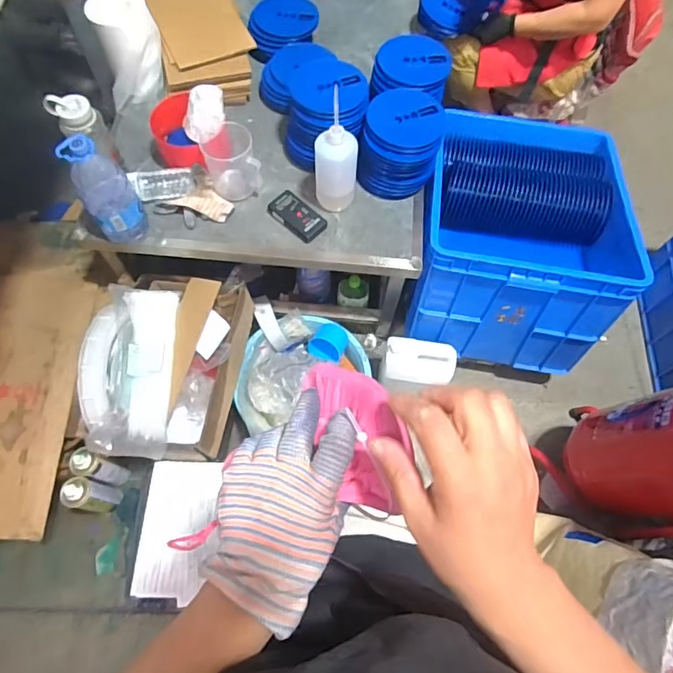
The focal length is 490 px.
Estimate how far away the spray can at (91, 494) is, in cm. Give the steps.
Edge pixels: (61, 484), (120, 503)
Actual size ≈ 14.0 cm
Apparent size = √((120 − 61)² + (503 − 484)²) = 62 px
Depth = focal length × actual size / apparent size = 490 × 14.0 / 62 = 110.6 cm
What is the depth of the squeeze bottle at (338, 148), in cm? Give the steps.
Edge pixels: (336, 84), (336, 212)
Actual size ≈ 27.8 cm
Apparent size = 212 − 84 = 128 px
Depth = focal length × actual size / apparent size = 490 × 27.8 / 128 = 106.4 cm
